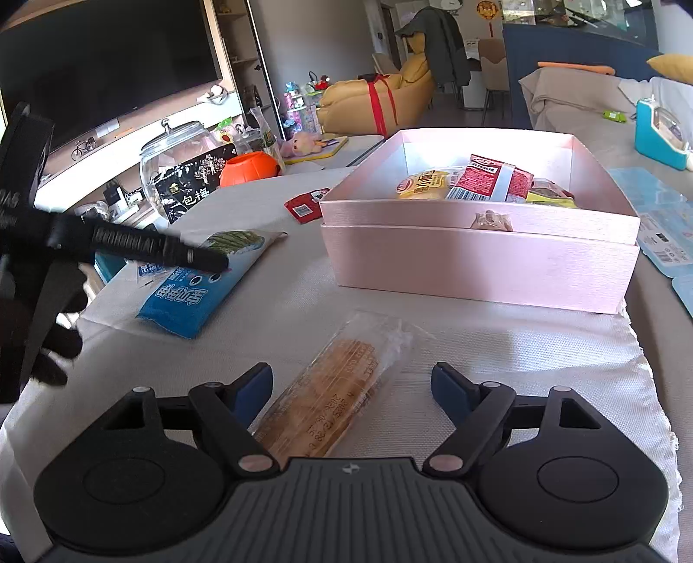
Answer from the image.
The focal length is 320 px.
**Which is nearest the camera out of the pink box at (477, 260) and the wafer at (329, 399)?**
It looks like the wafer is nearer.

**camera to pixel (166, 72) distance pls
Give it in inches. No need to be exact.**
I'd estimate 61 in.

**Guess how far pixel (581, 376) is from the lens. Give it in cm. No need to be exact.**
13 cm, roughly.

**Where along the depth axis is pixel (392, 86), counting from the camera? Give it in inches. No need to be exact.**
Depth: 61 in.

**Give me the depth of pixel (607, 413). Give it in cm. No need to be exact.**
It's about 11 cm away.

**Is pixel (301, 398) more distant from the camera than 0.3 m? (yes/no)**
no

